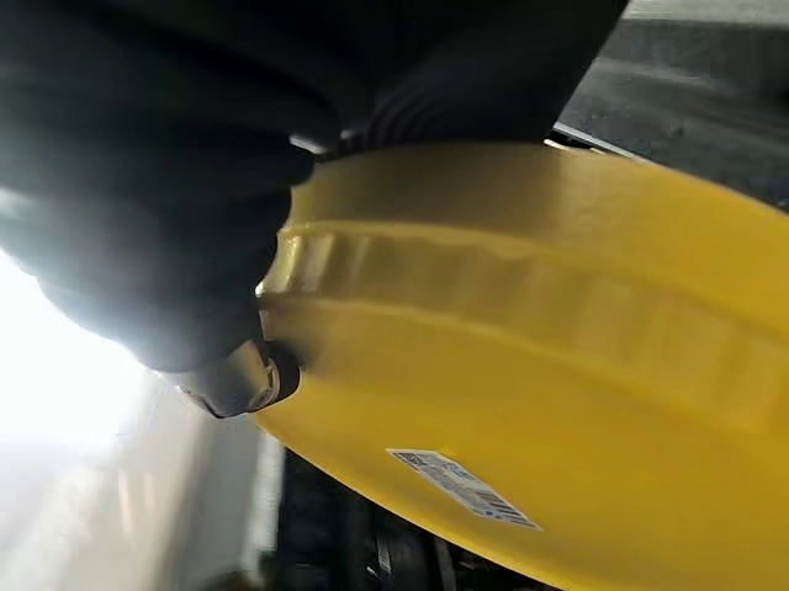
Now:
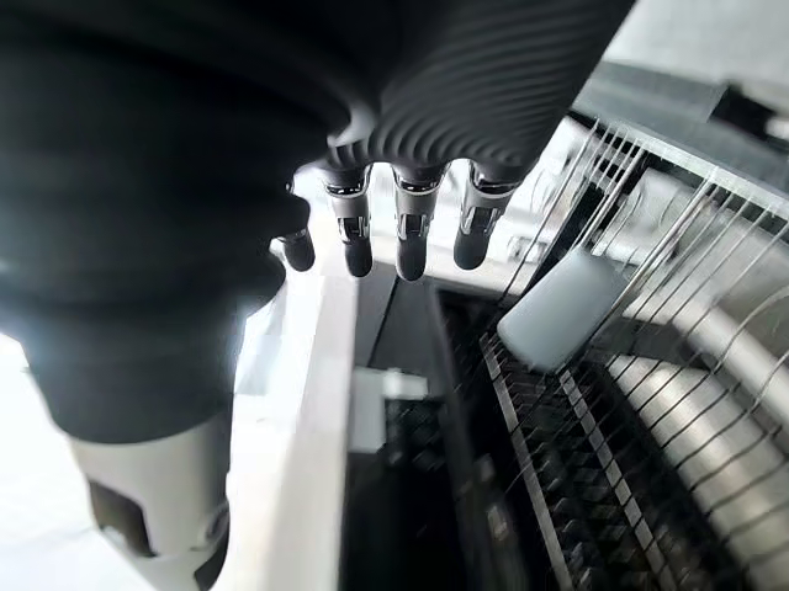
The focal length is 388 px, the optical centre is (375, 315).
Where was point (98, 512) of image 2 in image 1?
moved
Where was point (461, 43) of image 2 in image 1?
moved
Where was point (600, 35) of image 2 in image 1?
on the gripper
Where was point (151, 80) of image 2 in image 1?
on the gripper
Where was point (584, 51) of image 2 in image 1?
on the gripper
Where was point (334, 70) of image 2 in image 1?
on the gripper
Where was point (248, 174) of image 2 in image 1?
on the gripper
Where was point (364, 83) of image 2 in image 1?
on the gripper
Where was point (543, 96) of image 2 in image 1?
on the gripper
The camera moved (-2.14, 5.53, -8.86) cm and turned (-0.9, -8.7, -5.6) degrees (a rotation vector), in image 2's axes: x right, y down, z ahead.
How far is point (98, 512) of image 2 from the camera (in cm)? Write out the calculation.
Match in image 1: it moved, so can't triangulate
Estimated depth ~ 7.2 cm
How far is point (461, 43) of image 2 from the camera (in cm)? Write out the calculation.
Match in image 1: it moved, so can't triangulate
Estimated depth ~ 6.4 cm
